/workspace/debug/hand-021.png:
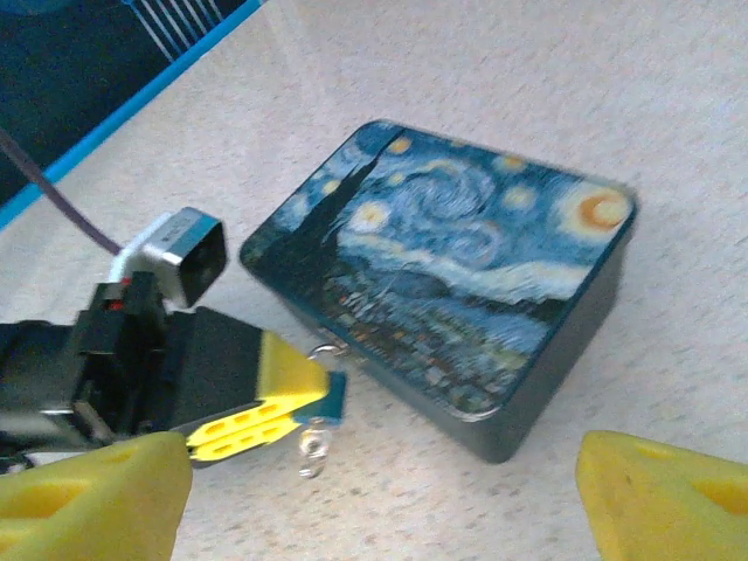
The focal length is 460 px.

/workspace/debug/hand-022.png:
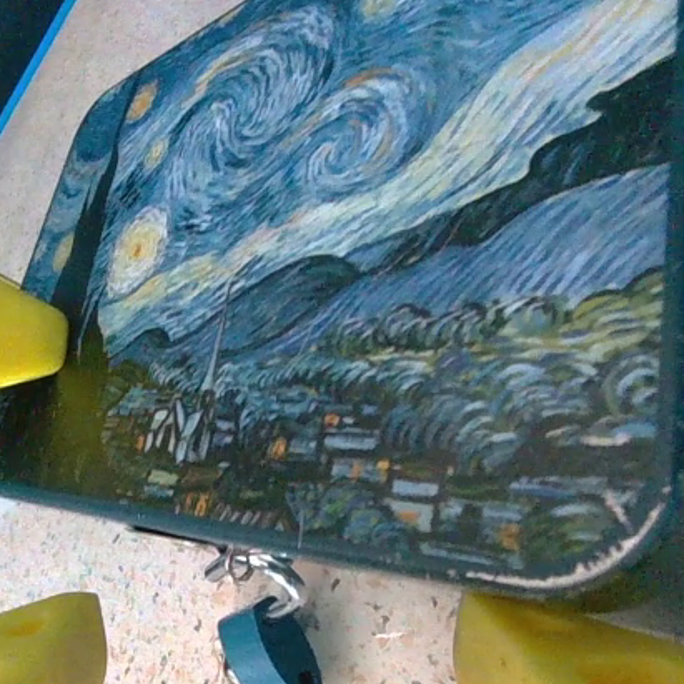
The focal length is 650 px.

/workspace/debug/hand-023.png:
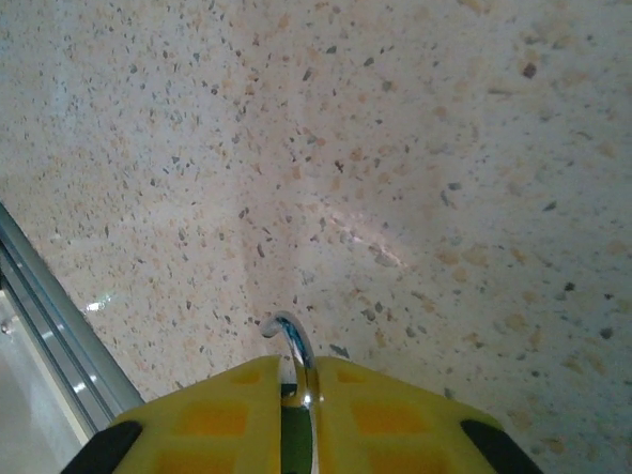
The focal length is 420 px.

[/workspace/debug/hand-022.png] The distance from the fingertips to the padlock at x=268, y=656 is 7 cm.
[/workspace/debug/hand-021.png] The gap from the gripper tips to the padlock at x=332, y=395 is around 14 cm.
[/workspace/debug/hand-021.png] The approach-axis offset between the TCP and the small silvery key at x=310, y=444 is 13 cm.
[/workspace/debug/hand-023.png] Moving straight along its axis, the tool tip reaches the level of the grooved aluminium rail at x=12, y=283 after 19 cm.
